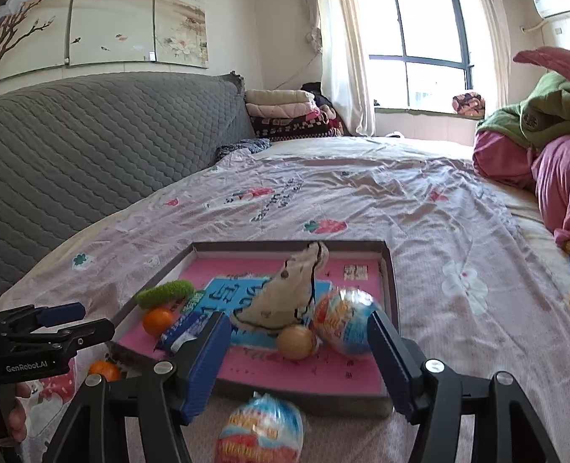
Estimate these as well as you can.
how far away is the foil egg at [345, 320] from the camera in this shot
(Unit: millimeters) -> In this image, the depth of the foil egg at [345, 320] is roughly 184 mm.
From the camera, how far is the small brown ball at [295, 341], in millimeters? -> The estimated depth of the small brown ball at [295, 341] from the camera is 199 mm.
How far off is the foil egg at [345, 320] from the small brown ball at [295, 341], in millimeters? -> The foil egg at [345, 320] lies at a distance from the small brown ball at [295, 341] of about 47 mm.
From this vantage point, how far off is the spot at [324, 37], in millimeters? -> In this image, the depth of the spot at [324, 37] is roughly 2088 mm.
